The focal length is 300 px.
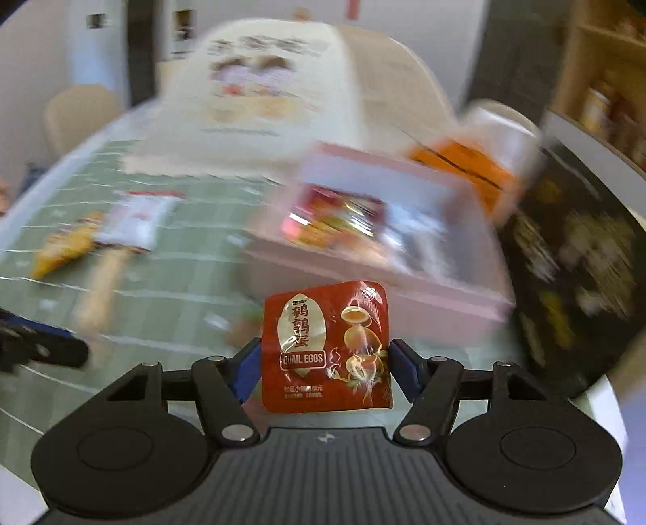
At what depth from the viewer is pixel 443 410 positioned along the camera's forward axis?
0.064 meters

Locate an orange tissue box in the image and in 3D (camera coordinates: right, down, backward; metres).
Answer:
[468, 166], at (0.185, -0.139, -0.342)

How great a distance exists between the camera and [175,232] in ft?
0.959

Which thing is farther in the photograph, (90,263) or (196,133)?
(196,133)

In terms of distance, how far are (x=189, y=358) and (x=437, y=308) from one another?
18.3 cm

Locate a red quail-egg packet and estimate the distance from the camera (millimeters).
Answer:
(326,349), 126 millimeters

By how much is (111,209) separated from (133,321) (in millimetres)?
197

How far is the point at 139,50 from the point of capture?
2220 mm

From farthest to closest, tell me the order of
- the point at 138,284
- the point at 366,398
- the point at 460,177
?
the point at 460,177 > the point at 138,284 > the point at 366,398

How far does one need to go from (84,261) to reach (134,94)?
356.5 cm

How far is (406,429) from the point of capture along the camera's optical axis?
0.058m

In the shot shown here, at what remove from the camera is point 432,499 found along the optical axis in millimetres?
37

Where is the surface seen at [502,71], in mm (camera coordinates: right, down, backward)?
(983, -1129, -1185)

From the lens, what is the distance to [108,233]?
0.259 metres

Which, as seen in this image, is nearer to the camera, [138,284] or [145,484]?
[145,484]

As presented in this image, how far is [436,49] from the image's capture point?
140.6 cm

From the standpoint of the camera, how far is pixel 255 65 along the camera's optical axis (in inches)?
13.85

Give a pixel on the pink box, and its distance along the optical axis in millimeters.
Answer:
[376,246], 288 millimeters

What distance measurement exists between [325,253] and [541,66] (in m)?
1.592

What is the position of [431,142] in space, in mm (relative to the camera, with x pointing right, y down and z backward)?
(141, -176, -362)
